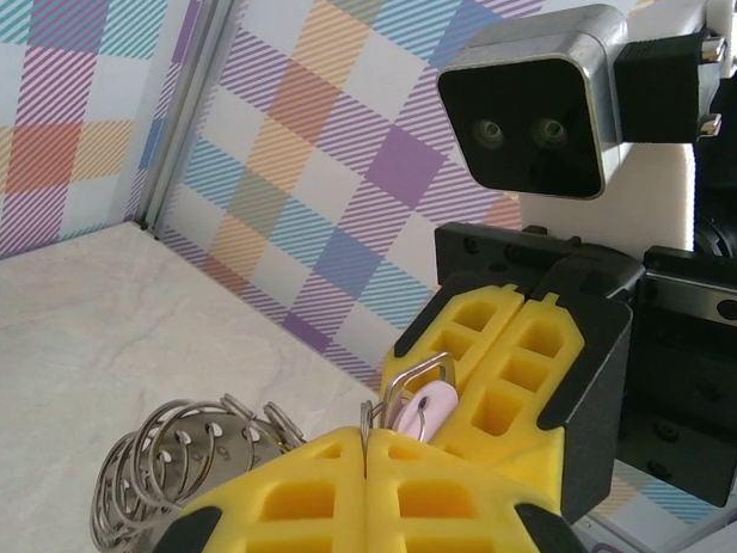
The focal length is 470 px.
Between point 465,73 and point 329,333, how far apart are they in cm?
69.6

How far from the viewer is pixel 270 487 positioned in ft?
0.23

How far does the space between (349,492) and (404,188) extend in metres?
0.63

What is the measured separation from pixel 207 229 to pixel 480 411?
759 mm

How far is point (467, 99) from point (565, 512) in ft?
0.35

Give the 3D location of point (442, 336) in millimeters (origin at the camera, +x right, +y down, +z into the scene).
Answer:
(21, 17, 132)

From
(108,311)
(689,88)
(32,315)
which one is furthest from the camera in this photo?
(108,311)

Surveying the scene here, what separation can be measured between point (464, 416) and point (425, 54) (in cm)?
59.8

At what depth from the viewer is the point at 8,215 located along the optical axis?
0.56m

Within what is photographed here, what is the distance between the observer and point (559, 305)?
12.3 cm

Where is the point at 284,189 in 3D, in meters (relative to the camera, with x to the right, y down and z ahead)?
(-0.131, -0.136, 0.733)

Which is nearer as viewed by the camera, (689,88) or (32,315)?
(689,88)

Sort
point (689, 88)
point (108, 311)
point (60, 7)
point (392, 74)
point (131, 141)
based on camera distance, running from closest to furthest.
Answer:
point (689, 88), point (60, 7), point (108, 311), point (392, 74), point (131, 141)

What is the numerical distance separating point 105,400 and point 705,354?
1.717 ft

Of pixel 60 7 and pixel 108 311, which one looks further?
pixel 108 311

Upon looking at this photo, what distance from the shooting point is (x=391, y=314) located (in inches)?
29.45

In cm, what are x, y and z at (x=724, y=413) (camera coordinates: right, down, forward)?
(9.6, 3.7, 12.6)

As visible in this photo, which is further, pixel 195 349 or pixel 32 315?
pixel 195 349

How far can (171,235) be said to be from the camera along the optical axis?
0.82 meters

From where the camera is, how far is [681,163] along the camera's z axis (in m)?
0.12

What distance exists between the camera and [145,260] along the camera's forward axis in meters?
0.69

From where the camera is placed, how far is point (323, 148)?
693mm

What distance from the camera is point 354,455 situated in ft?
0.25
